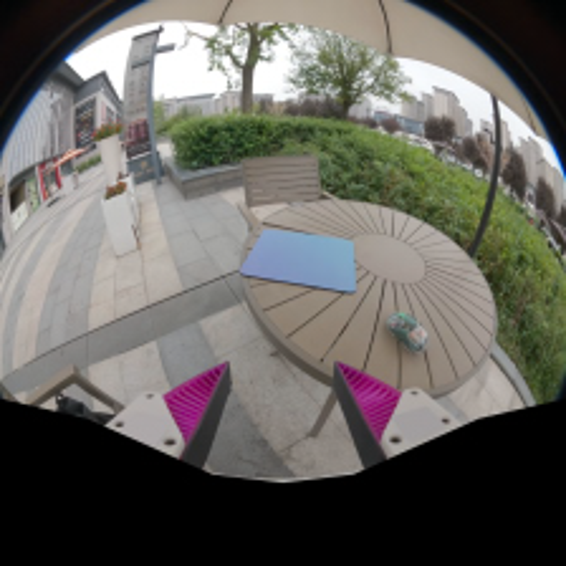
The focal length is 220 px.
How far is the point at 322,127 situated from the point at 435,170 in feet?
7.10

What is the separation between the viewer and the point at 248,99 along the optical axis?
344.3cm

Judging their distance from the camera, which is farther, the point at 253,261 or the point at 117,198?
the point at 117,198

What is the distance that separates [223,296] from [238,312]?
18.3cm

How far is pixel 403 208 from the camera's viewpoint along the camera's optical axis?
6.067ft

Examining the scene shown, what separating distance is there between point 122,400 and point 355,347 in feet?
4.23

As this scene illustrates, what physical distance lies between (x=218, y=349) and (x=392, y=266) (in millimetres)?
1035

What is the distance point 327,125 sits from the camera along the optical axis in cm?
324.6

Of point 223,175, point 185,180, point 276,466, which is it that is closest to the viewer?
point 276,466

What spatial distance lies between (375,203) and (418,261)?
5.866ft

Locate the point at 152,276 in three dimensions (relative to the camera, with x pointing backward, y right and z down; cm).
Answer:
(-161.9, -108.9, -4.6)

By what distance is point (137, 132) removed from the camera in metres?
3.04

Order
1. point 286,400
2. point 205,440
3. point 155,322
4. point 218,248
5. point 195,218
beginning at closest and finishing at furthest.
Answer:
point 205,440, point 286,400, point 155,322, point 218,248, point 195,218

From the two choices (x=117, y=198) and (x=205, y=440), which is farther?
(x=117, y=198)

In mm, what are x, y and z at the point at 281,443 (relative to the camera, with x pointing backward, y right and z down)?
(-849, -8, 771)

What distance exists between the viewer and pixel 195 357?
114.9 cm

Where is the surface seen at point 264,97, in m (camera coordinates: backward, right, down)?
(-4.052, -0.485, -4.649)

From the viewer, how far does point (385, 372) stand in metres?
0.33

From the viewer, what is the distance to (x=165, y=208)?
268.9cm

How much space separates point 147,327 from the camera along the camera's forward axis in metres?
1.26

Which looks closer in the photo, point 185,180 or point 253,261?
point 253,261

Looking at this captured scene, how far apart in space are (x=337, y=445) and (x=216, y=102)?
244.45 inches

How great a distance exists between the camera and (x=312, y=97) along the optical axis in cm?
426.4
